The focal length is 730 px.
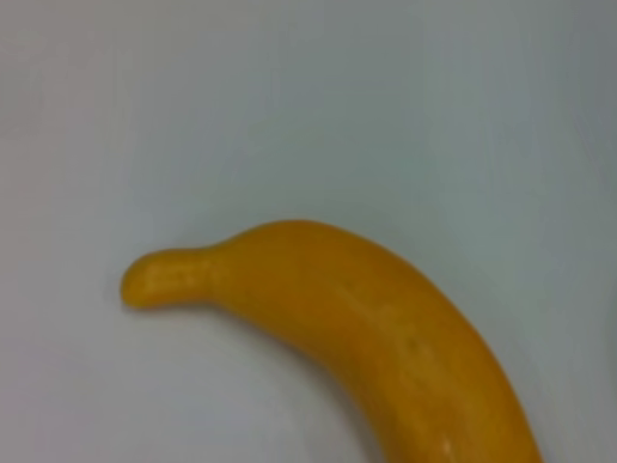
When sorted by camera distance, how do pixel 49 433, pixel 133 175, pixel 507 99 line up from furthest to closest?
pixel 507 99
pixel 133 175
pixel 49 433

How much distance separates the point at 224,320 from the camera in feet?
0.722

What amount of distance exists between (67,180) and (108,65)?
4.9 centimetres

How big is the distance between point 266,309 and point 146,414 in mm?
46

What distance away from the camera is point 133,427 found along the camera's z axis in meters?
0.202

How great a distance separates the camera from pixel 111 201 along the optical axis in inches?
9.24

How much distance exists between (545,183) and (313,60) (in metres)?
0.096

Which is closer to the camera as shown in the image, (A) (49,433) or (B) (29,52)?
(A) (49,433)

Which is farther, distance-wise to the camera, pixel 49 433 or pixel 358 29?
pixel 358 29

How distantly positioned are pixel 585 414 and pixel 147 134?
6.54 inches

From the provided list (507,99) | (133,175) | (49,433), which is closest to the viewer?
(49,433)

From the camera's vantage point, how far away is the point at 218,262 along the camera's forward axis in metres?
0.203

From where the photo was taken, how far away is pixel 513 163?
263 mm

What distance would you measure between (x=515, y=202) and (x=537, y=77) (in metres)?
0.060

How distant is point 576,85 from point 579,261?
7.8cm

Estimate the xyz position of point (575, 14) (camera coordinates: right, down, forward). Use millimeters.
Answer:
(110, -89, 303)

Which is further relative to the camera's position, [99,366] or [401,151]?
[401,151]

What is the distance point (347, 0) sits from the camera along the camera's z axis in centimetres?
29.0

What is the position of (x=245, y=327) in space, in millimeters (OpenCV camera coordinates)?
(-19, 29, 220)

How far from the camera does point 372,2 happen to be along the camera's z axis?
0.292 meters

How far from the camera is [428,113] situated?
0.269 meters

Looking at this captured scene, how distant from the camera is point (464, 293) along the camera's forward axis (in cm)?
23.5

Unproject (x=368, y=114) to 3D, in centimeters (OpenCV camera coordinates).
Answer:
(2.2, -4.3, 26.5)
